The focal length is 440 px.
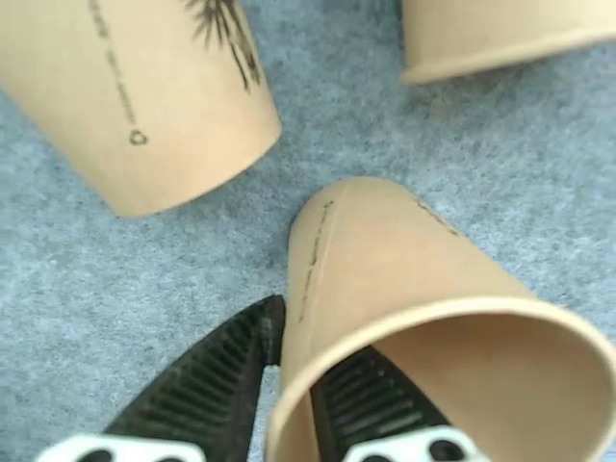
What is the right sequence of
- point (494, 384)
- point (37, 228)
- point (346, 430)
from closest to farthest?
1. point (346, 430)
2. point (494, 384)
3. point (37, 228)

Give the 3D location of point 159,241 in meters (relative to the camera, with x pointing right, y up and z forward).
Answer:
(-0.059, -0.006, 0.177)

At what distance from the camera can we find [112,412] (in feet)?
0.705

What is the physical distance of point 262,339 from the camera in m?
0.115

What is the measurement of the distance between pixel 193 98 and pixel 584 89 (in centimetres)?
13.2

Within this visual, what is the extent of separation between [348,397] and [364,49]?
112 mm

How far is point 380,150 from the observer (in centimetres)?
16.2

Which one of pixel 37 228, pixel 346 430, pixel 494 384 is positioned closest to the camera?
pixel 346 430

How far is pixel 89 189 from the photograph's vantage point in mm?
168

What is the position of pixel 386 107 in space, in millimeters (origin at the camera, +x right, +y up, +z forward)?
(29, 42, 155)

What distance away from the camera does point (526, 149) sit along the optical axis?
0.521 feet

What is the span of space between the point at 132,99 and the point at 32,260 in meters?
0.123

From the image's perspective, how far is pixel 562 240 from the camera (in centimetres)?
17.2

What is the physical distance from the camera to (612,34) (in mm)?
85

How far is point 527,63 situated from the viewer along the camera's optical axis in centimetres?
14.8

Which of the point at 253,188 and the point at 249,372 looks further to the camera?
the point at 253,188

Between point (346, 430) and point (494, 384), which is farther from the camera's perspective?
point (494, 384)

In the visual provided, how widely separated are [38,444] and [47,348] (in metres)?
0.065

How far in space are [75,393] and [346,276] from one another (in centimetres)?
17.8

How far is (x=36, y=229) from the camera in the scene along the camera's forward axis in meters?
0.175

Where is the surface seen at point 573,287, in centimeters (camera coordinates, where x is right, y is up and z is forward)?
(11.0, -2.5, 18.0)

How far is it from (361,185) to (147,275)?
99mm

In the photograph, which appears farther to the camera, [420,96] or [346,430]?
[420,96]
